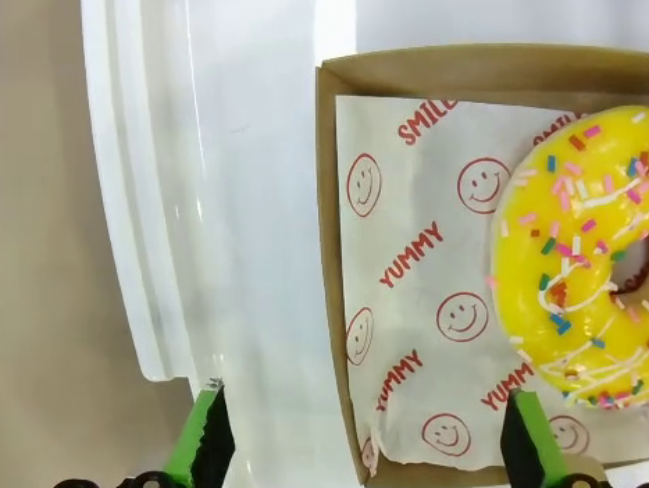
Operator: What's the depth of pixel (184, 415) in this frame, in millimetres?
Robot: 200 mm
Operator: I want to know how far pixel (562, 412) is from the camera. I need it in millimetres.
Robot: 164 mm
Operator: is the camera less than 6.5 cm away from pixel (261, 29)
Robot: No
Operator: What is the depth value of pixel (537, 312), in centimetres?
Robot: 13.3 cm
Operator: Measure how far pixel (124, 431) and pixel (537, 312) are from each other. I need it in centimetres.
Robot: 18.1 cm
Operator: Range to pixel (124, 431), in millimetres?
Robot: 208 mm
